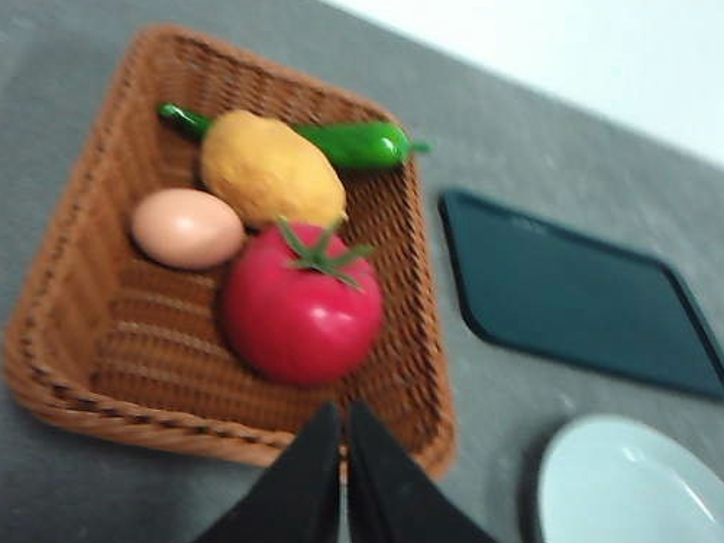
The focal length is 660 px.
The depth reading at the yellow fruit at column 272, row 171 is 0.372 metres.
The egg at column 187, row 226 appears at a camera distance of 0.341 metres.
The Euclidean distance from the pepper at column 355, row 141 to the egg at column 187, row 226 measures 0.141 metres.
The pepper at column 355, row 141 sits 0.432 metres from the camera.
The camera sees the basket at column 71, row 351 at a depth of 0.284 metres.
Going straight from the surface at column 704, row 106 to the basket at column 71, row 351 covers 0.844 metres.
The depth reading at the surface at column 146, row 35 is 0.405 metres.
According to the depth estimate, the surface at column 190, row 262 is 0.352 metres from the camera.
